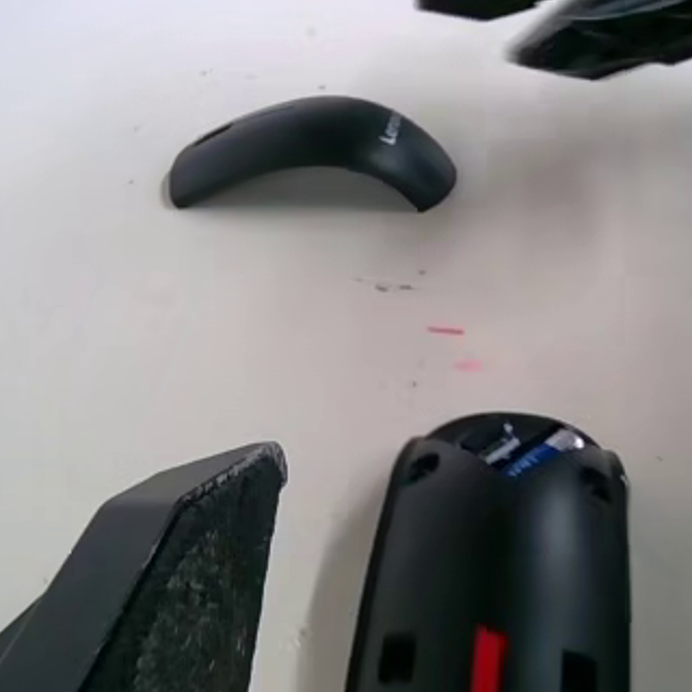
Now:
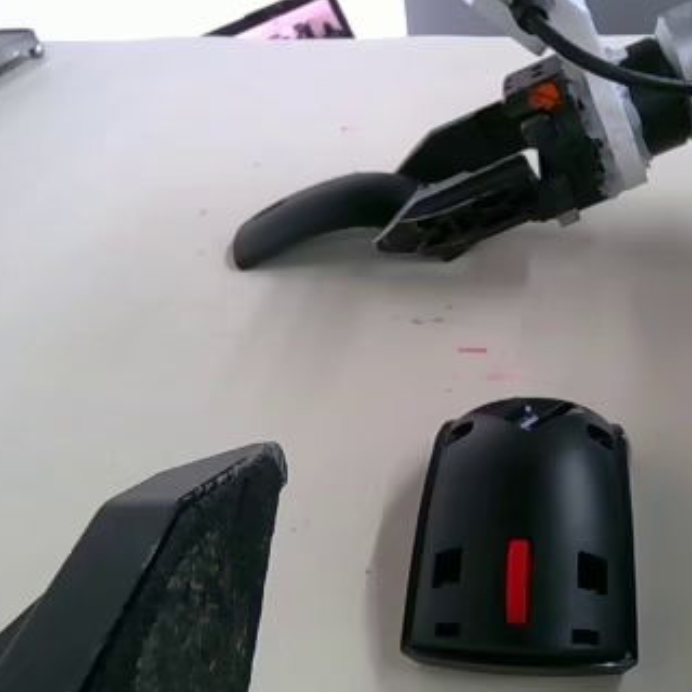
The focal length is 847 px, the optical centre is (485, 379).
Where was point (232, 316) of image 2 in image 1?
[163, 267]
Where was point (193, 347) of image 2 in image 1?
[113, 305]
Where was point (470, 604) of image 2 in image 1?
out of view
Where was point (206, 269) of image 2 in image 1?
[136, 205]
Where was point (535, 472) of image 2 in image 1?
[513, 535]
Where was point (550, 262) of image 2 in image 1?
[541, 219]
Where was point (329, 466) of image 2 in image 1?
hidden
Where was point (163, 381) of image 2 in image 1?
[73, 350]
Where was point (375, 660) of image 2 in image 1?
out of view
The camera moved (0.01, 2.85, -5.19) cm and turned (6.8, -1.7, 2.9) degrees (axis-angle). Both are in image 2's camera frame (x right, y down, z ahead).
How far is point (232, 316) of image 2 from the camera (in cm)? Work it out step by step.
Same point in image 1: (163, 267)
Lens distortion: small
With the camera's turn undone = (163, 267) rotated by (-6.8, 1.7, -2.9) degrees = (191, 384)
Shift in y = 384 - 316 = 68 px
Pixels from centre = 384 - 379 = 5 px
Depth = (focal length * move down - pixels from centre * move ahead) / shift = (847 * 2.85 - 5 * (-5.19)) / 68 = (2413.95 - (-25.95)) / 68 = 2439.9 / 68 = 35.9 cm
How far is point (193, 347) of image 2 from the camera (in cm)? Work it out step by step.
Same point in image 1: (113, 305)
Lens distortion: small
With the camera's turn undone = (113, 305) rotated by (-6.8, 1.7, -2.9) degrees = (143, 424)
Shift in y = 424 - 347 = 77 px
Pixels from centre = 424 - 379 = 45 px
Depth = (focal length * move down - pixels from centre * move ahead) / shift = (847 * 2.85 - 45 * (-5.19)) / 77 = (2413.95 - (-233.55)) / 77 = 2647.5 / 77 = 34.4 cm
